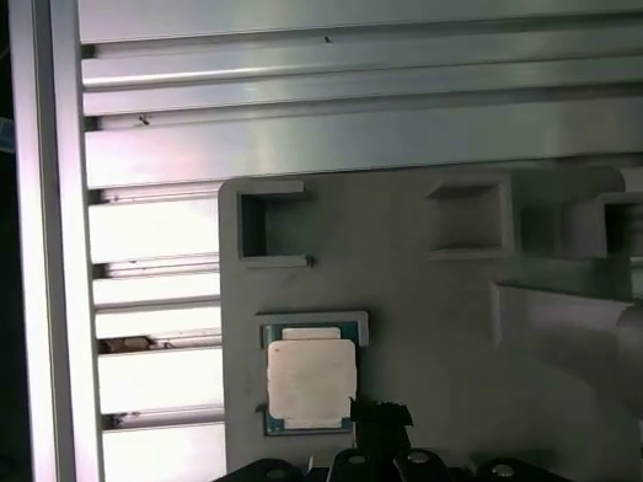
Give the depth of the spot at pixel (535, 335) relative to the camera. Measure in metres. Return JSON. Answer: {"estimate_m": 0.202}
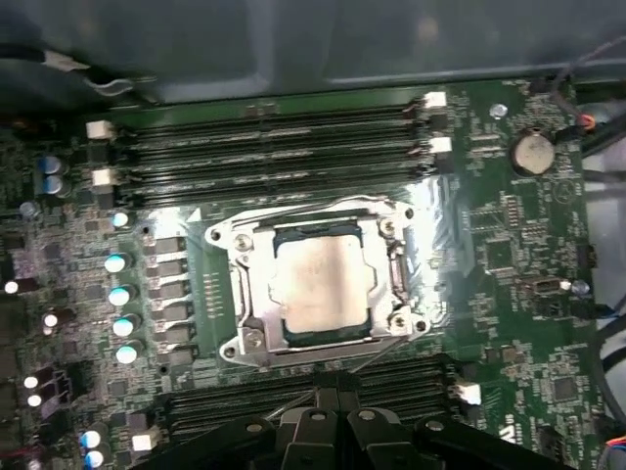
Give the depth of the spot at pixel (311, 146) relative to the camera. Measure in metres. Return JSON. Answer: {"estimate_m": 0.187}
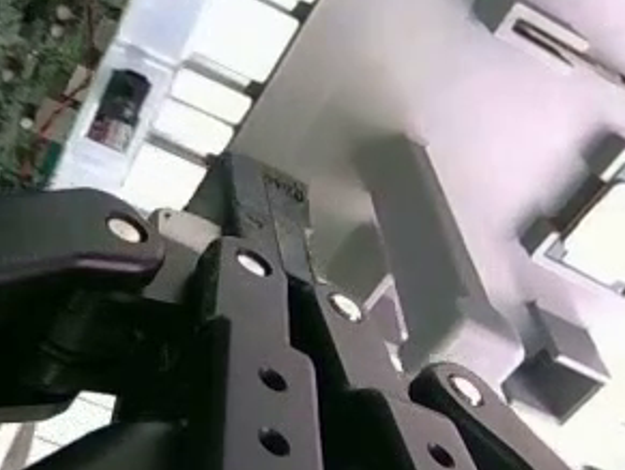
Give the depth of the spot at pixel (585, 41) relative to the camera. Measure in metres. Return JSON. Answer: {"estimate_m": 0.345}
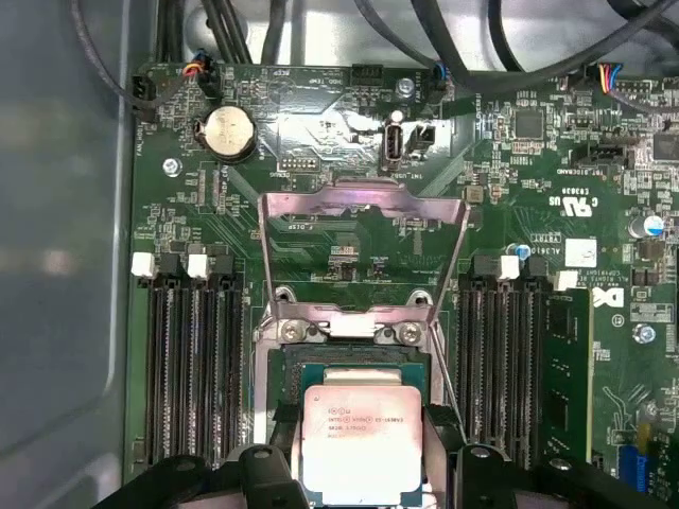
Give the depth of the spot at pixel (389, 176) relative to the camera. Measure in metres. Return JSON. Answer: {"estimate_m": 0.173}
